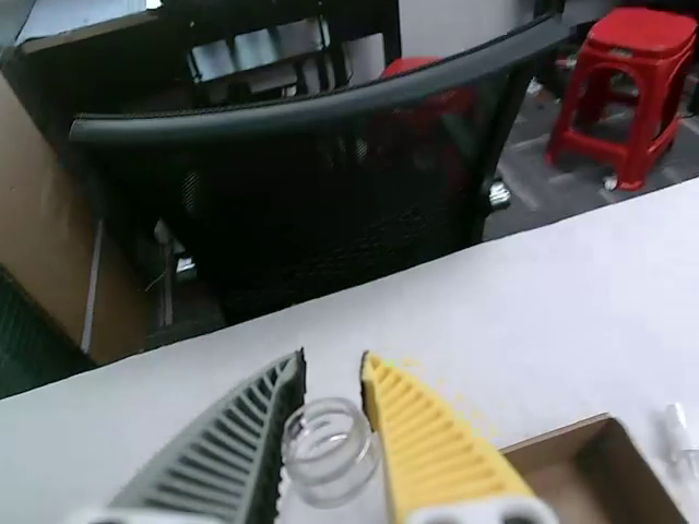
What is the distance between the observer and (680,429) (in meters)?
0.357

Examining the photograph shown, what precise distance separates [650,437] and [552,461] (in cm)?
7.6

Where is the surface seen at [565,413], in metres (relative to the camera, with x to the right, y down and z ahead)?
(0.164, 0.116, 0.382)

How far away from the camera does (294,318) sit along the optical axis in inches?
19.36

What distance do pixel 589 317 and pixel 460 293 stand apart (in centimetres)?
11.2

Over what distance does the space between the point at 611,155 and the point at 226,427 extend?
1.544 metres

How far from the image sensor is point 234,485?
0.268ft

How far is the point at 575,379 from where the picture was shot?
0.397 m

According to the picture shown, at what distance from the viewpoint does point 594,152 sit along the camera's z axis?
1.436m

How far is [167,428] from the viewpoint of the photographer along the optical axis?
446 mm

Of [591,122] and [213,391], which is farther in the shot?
[591,122]

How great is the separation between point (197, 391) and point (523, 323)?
0.306 m

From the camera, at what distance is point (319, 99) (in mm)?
422

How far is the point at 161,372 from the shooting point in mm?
484

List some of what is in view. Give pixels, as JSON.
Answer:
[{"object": "bottle", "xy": [328, 448]}, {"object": "black chair", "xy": [328, 195]}]

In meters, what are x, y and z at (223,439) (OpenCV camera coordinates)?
(-0.024, 0.032, 0.090)
